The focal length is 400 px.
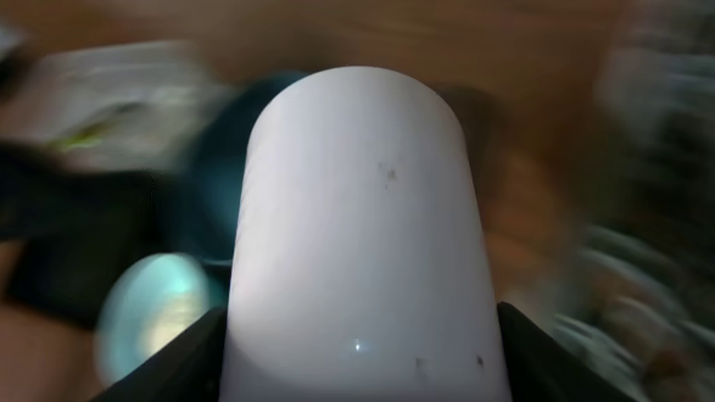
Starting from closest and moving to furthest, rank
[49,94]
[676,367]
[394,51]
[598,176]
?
[676,367] < [598,176] < [394,51] < [49,94]

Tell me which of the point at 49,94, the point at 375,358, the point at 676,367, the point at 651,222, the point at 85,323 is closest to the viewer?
the point at 375,358

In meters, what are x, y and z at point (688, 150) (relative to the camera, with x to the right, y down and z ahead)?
(0.208, -0.032, 0.247)

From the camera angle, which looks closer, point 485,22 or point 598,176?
point 598,176

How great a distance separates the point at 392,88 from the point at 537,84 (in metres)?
0.268

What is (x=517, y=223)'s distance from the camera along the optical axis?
0.288 meters

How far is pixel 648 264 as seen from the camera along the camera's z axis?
9.28 inches

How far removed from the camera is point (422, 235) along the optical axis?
8.2cm

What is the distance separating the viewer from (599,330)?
0.233 meters

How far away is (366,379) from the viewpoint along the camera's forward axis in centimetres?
6.7

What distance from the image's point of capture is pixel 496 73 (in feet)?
1.120

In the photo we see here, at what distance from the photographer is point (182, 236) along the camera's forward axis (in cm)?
39.3

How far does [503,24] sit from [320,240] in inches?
13.86

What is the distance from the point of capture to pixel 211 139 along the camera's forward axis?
0.438 metres

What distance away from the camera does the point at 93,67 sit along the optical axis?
1.788 feet

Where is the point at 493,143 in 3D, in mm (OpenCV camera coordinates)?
(110, -47, 319)

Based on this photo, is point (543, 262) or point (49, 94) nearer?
point (543, 262)

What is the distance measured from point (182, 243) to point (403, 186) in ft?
1.174

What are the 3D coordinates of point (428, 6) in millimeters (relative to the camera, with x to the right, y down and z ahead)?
(73, -202, 406)

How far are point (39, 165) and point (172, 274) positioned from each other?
0.500ft

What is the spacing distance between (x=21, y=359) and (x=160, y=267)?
29.9cm

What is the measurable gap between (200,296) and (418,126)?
13.20 inches
